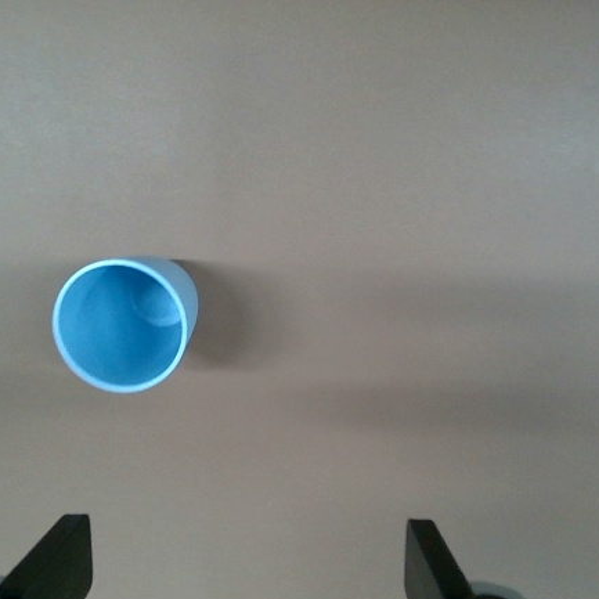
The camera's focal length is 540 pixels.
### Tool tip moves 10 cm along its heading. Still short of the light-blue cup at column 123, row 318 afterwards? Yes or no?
Yes.

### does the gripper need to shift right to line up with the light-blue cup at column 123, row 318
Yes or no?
No.

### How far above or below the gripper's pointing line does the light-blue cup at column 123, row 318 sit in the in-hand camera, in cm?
4.4 cm up.

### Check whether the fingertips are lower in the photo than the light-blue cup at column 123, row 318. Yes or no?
Yes.

